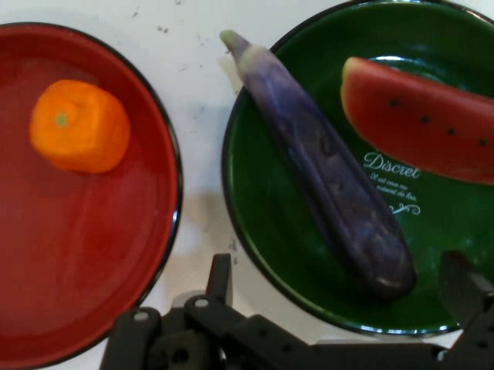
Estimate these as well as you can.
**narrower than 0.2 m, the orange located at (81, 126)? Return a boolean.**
True

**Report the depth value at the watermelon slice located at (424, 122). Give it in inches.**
About 11.0 in.

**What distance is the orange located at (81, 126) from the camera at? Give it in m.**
About 0.313 m.

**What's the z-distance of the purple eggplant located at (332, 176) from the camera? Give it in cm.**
About 29.3 cm.

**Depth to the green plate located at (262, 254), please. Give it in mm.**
About 312 mm.

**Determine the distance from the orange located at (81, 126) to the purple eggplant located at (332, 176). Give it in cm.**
About 16.8 cm.

